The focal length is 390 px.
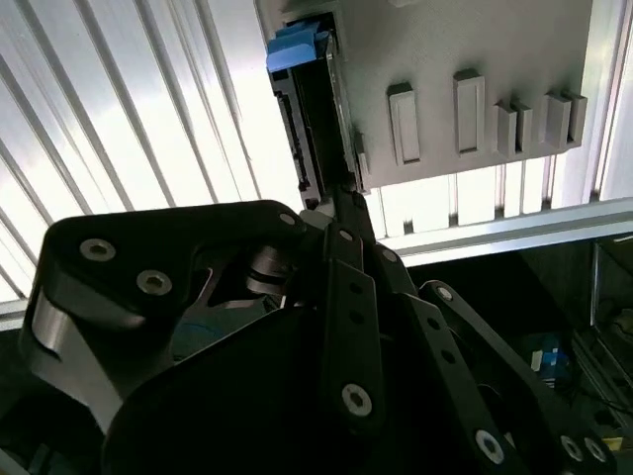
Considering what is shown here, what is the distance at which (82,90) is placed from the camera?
0.295 m

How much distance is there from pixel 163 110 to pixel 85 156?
8.3 centimetres

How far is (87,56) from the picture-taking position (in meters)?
0.282

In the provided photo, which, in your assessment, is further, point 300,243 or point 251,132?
point 251,132

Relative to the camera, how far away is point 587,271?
1.260m

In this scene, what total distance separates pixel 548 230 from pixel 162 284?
0.363 m

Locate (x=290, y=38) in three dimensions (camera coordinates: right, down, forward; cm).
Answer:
(-0.8, -6.6, 13.1)

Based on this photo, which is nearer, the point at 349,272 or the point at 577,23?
the point at 349,272

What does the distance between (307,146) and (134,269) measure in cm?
9.4

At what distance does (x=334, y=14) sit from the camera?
225 mm

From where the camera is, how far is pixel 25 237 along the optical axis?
1.196 feet

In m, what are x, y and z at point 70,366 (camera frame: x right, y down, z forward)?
(-0.047, 0.025, 0.075)

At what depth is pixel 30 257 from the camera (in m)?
0.376

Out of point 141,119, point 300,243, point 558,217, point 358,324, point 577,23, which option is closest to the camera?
point 358,324

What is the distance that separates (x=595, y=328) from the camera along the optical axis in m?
1.272

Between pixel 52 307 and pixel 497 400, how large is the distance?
0.099 metres

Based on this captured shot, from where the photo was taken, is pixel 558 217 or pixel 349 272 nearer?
pixel 349 272

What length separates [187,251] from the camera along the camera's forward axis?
0.085 metres

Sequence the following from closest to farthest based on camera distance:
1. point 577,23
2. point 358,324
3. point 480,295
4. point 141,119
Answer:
point 358,324 → point 577,23 → point 141,119 → point 480,295

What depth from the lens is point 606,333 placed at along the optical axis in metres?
1.251

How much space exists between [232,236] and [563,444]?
3.30 inches

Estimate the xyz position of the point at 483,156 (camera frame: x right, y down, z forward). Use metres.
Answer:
(0.131, -0.061, 0.305)

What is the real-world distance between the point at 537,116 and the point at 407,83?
0.102 meters
